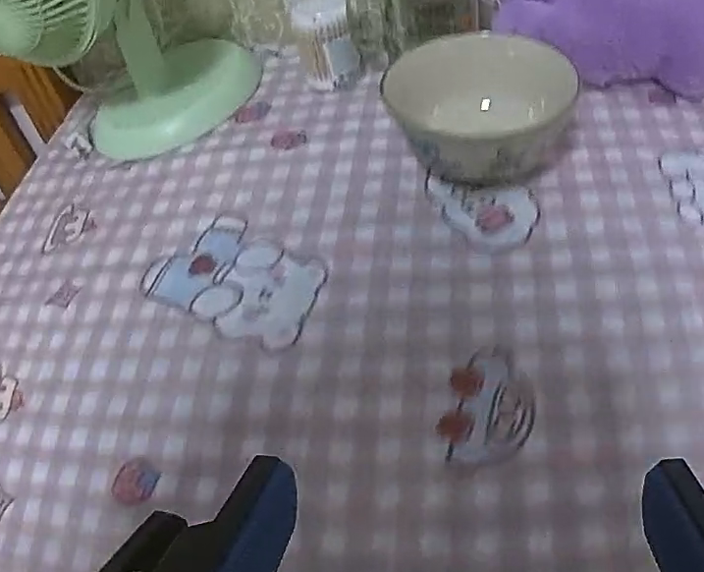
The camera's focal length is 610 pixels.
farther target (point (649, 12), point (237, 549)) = point (649, 12)
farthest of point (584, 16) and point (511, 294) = point (584, 16)
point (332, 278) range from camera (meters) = 0.37
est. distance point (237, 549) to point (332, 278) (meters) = 0.29
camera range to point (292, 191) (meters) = 0.43
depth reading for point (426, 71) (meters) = 0.39
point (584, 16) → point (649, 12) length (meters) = 0.05
